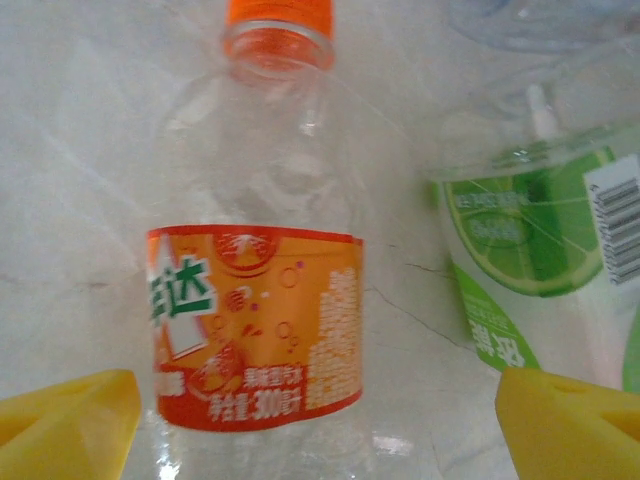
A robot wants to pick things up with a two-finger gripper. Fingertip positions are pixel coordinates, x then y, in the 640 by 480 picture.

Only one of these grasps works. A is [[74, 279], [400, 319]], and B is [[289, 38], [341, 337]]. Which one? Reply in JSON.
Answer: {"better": "A", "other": "finger_hits_object"}

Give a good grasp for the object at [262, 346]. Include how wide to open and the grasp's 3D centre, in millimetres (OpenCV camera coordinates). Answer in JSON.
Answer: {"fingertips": [[104, 307], [380, 299]], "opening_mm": 74, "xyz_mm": [-16, 17, 105]}

